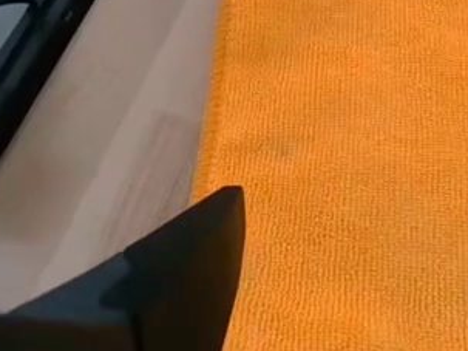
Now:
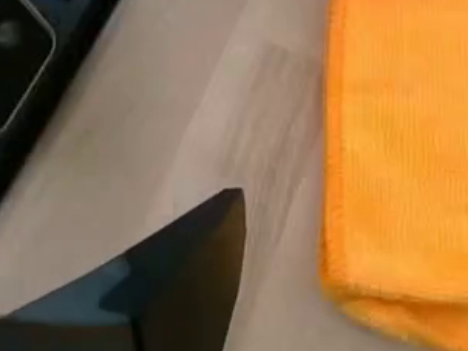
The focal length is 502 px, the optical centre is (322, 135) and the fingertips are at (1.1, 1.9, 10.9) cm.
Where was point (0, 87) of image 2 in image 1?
out of view
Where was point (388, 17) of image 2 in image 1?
[267, 77]
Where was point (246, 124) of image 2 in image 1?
[135, 187]
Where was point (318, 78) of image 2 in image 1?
[197, 141]
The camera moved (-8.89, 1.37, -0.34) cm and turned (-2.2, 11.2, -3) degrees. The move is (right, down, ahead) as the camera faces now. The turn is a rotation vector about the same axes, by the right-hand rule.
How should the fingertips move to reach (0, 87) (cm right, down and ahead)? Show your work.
Same point in image 1: out of view, so can't triangulate
Depth by eye ≈ 16.1 cm
Right of the camera = (x − centre x) × depth / focal length = (0 − 322) × 16.1 / 502 = -10.3 cm
Down from the camera = (y − centre y) × depth / focal length = (87 − 135) × 16.1 / 502 = -1.5 cm
From the fingertips = (right, down, depth) − fingertips = (-10.3, -1.5, 16.1) − (1.1, 1.9, 10.9) = (-11.4, -3.4, 5.2) cm
Between the fingers? no
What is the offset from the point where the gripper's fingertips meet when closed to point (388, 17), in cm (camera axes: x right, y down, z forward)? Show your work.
Same point in image 1: (267, 77)
Lens distortion: small
Without the rotation = (267, 77) rotated by (2.2, -11.2, 3) degrees = (167, 49)
Parallax in x = 167 − 388 = -221 px
Pixels from centre = 167 − 322 = -155 px
Depth = (focal length × move right − pixels from centre × move ahead) / parallax = (502 × (-8.89) − (-155) × (-0.34)) / (-221) = (-4462.78 − 52.7) / (-221) = -4515.48 / (-221) = 20.4 cm
Right of the camera = (x − centre x) × depth / focal length = (388 − 322) × 20.4 / 502 = 2.7 cm
Down from the camera = (y − centre y) × depth / focal length = (17 − 135) × 20.4 / 502 = -4.8 cm
From the fingertips = (right, down, depth) − fingertips = (2.7, -4.8, 20.4) − (1.1, 1.9, 10.9) = (1.6, -6.7, 9.5) cm
Between the fingers? no
